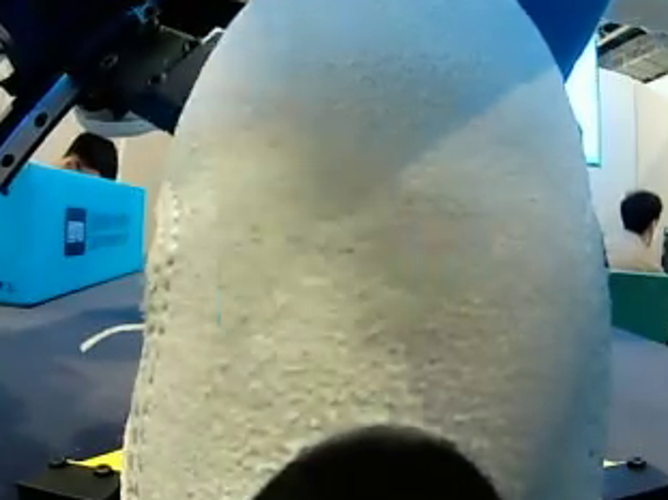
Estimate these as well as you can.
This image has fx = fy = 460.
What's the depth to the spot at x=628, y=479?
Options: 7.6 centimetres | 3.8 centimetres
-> 7.6 centimetres
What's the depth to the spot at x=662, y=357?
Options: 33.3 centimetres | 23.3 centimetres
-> 33.3 centimetres
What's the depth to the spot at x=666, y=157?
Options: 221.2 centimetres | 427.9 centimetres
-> 221.2 centimetres
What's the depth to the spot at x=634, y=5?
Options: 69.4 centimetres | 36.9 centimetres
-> 36.9 centimetres
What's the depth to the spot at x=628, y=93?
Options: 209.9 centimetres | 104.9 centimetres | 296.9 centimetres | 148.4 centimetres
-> 209.9 centimetres
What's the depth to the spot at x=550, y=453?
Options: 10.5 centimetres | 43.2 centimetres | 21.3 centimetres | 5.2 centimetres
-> 5.2 centimetres
